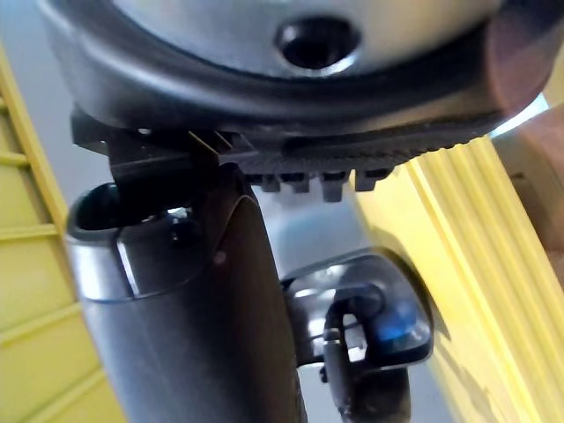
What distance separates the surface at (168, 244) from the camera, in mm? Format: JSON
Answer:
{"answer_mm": 53}
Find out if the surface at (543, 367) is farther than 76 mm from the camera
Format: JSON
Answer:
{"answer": true}
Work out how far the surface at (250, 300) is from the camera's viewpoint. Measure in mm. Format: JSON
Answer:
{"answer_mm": 69}
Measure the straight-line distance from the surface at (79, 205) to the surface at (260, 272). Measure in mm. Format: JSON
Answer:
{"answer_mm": 47}
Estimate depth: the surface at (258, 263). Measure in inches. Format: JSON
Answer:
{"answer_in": 3}
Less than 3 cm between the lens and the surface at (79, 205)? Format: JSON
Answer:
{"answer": false}
